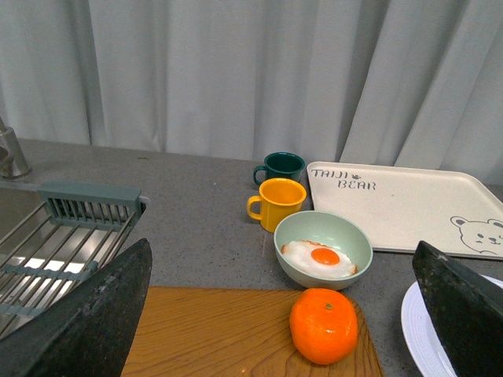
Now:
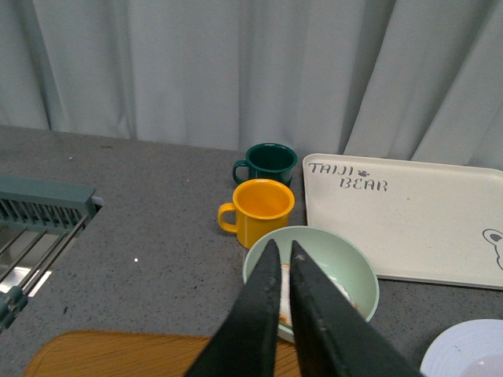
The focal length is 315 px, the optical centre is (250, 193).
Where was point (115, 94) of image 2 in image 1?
[150, 115]
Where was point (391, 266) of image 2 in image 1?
[380, 243]
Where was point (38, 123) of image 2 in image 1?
[81, 140]
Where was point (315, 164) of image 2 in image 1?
[317, 170]
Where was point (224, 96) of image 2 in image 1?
[242, 115]
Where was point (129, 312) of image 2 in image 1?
[186, 275]
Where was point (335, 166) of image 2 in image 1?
[333, 171]
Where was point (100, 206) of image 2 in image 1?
[144, 204]
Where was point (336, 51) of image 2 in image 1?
[332, 80]
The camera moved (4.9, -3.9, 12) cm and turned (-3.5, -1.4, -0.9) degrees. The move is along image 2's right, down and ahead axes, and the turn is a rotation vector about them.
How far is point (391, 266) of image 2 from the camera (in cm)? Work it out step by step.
In image 1: (380, 243)
Lens distortion: small
Without the rotation = (380, 243) rotated by (3.5, 1.4, 0.9) degrees = (387, 226)
Shift in y = 226 − 266 = -40 px
Pixels from centre = 226 − 193 = 33 px
Depth = (focal length × move down − pixels from centre × move ahead) / shift = (315 × (-3.9) − 33 × 12) / (-40) = (-1228.5 − 396) / (-40) = -1624.5 / (-40) = 40.6 cm
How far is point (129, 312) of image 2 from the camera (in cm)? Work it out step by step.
In image 1: (186, 275)
Lens distortion: small
Without the rotation = (186, 275) rotated by (3.5, 1.4, 0.9) degrees = (194, 253)
Shift in x = 194 − 129 = 65 px
Pixels from centre = 194 − 250 = -56 px
Depth = (focal length × move right − pixels from centre × move ahead) / shift = (315 × 4.9 − (-56) × 12) / 65 = (1543.5 − (-672)) / 65 = 2215.5 / 65 = 34.1 cm
